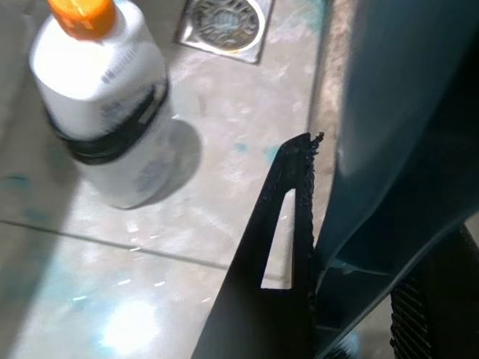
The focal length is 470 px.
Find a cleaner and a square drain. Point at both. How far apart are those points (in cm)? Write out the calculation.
Cleaner: at (95, 57), depth ≈ 28.0 cm
Square drain: at (225, 19), depth ≈ 58.4 cm
Gap across the image ≈ 12.8 cm
Depth gap = 58.4 - 28.0 = 30.4 cm
Total distance = √(gap across the image² + depth gap²) = √(12.8² + 30.4²) = 33.0 cm
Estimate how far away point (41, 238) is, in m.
0.46
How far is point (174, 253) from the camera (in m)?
0.48
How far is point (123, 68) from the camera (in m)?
0.30
